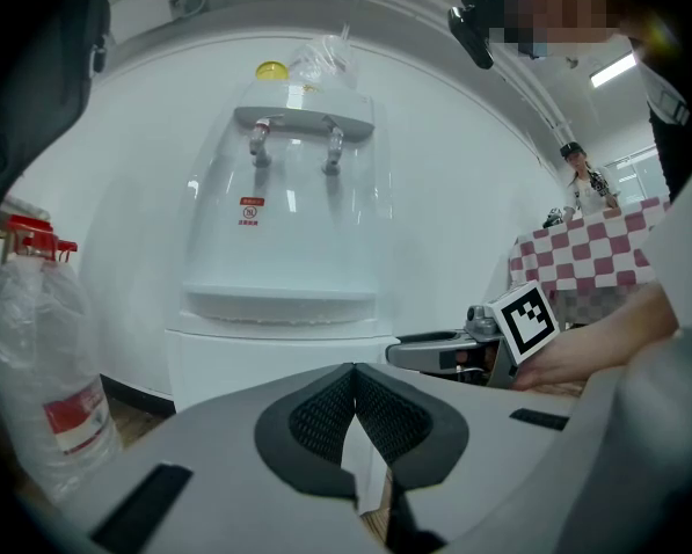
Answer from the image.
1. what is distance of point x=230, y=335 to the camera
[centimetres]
Looks like 17 centimetres.
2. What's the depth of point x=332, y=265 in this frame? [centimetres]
It's 24 centimetres away.
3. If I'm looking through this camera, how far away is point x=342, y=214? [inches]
Maybe 10 inches.
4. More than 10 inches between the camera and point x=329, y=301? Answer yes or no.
no
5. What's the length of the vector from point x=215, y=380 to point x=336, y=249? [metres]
roughly 0.25 metres
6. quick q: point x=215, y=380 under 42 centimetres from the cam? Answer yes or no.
yes
